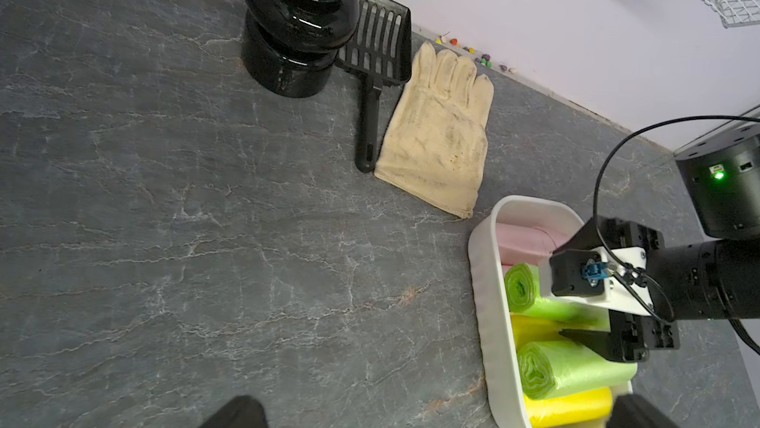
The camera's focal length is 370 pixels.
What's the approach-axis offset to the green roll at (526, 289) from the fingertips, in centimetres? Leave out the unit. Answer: 22.1
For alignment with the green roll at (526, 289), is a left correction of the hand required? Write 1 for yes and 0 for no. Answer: 0
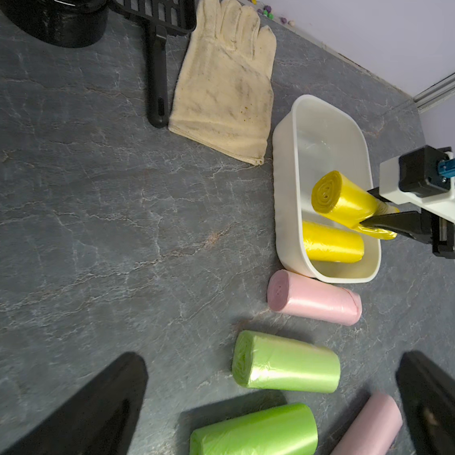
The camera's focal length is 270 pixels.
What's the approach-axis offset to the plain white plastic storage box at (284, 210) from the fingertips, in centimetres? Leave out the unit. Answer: 24.5
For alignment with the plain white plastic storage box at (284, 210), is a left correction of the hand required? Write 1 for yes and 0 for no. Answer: 0
